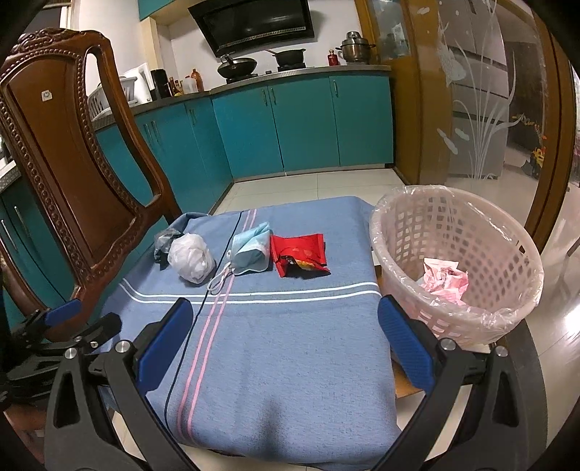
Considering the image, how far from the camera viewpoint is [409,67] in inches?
32.46

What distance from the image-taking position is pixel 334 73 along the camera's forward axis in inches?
45.33

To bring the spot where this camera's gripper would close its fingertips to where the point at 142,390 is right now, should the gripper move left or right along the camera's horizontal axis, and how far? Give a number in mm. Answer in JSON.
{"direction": "left", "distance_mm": 49}

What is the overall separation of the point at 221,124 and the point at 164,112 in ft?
2.044

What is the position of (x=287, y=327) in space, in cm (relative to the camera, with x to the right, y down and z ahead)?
(0.1, 10.5, 24.2)

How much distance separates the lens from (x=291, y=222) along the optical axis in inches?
16.11

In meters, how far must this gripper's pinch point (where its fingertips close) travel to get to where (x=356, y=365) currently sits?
0.129

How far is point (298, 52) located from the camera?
1.244 meters

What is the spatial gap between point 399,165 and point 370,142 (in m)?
0.265

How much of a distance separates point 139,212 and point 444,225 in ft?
1.902

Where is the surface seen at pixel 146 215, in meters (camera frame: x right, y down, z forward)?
(-0.279, -0.040, 0.381)

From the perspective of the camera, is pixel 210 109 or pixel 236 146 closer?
pixel 210 109

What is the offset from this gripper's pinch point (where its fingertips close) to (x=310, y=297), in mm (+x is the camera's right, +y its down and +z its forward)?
(29, 40, 141)

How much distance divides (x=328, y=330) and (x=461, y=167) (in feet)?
2.792

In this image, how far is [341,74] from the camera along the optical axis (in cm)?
114.8

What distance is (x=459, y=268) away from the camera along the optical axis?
1.087 feet

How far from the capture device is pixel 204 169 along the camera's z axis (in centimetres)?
129.8

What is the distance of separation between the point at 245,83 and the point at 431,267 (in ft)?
4.949

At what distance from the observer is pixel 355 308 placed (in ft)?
0.795

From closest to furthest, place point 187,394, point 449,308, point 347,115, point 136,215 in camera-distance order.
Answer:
point 449,308 < point 187,394 < point 136,215 < point 347,115

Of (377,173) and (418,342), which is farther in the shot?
(377,173)

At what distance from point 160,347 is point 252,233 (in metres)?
0.258

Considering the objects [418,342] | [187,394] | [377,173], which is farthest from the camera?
[377,173]

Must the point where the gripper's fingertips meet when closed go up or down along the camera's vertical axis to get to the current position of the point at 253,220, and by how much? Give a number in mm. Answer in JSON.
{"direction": "up", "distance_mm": 66}

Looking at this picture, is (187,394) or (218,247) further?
(218,247)

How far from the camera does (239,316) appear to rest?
0.266m

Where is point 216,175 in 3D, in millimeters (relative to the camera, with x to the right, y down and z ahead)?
(-485, -417, 1452)
